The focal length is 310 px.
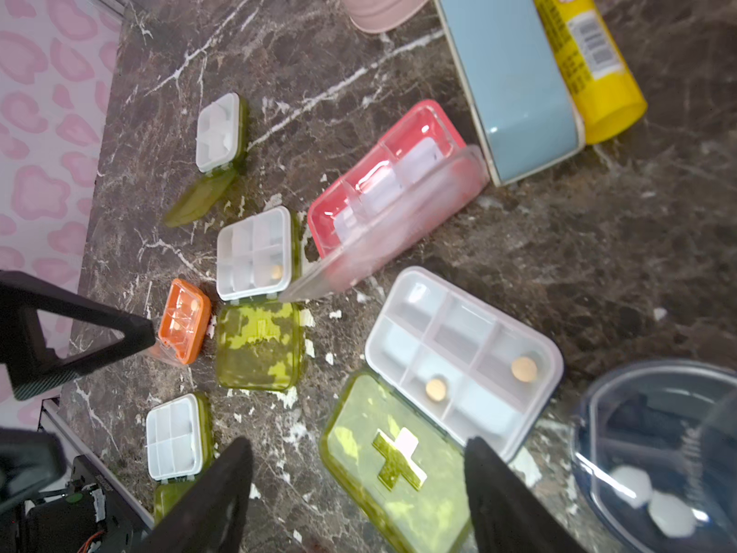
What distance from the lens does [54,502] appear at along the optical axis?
13.65 inches

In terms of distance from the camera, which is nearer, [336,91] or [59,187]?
[336,91]

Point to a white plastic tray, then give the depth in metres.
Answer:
(461, 354), 0.165 metres

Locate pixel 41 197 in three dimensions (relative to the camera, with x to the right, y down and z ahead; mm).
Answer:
(-590, -132, 530)

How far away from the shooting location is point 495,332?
15.9 cm

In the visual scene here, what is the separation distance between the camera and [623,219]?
152 millimetres

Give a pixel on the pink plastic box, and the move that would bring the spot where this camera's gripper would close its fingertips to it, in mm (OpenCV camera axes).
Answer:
[394, 181], offset (21, -110, 114)

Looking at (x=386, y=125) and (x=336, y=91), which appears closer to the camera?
(x=386, y=125)

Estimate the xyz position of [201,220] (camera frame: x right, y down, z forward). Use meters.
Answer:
(-0.189, -0.058, 0.340)

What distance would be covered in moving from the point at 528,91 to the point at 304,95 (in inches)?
8.06

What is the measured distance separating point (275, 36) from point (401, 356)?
12.41 inches

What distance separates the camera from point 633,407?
129mm

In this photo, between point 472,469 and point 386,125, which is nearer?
point 472,469

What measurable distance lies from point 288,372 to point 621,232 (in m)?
0.227

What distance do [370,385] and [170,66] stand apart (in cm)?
49.7

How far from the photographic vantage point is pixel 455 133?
180 mm

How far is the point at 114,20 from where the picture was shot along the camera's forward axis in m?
0.600

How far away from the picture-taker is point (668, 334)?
5.52 inches

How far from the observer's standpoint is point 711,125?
141 millimetres
